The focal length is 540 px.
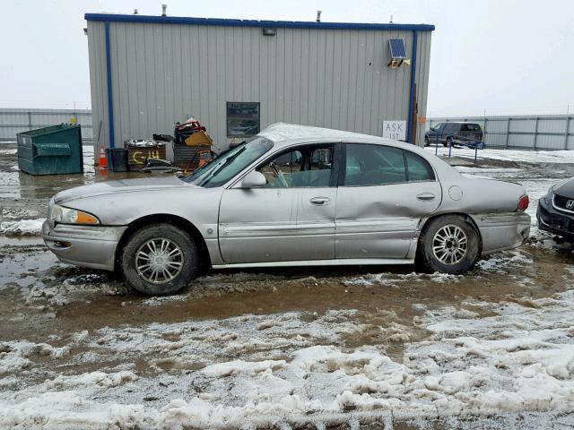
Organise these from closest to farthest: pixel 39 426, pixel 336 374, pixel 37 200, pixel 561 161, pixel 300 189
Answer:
1. pixel 39 426
2. pixel 336 374
3. pixel 300 189
4. pixel 37 200
5. pixel 561 161

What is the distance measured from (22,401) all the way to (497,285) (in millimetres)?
4303

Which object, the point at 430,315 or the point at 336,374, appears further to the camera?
the point at 430,315

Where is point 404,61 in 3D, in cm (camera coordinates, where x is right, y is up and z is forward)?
(352, 462, 1633)

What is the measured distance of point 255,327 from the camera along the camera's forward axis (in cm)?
419

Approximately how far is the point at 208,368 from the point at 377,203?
2580 millimetres

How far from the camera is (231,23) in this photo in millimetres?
15844

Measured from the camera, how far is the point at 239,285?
5199 millimetres

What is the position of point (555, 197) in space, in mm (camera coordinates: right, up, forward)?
(3509, 228, 7094)

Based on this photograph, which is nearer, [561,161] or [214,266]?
[214,266]

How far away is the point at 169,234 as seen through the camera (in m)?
4.87

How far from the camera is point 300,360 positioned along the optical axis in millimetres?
3574

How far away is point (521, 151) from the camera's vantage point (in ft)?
99.2

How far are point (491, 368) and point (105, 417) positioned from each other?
7.73 feet

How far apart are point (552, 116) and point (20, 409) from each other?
3616cm

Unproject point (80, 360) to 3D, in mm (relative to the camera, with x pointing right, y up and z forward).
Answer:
(-1365, -962, 3586)

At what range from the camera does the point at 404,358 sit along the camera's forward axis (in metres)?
3.62

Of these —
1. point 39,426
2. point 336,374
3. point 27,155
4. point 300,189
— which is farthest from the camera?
point 27,155

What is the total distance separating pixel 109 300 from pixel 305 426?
101 inches

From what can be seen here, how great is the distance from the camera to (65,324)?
420 cm

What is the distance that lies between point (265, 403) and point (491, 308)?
8.28ft

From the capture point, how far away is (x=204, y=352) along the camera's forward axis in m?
3.72

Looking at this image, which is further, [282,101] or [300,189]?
[282,101]
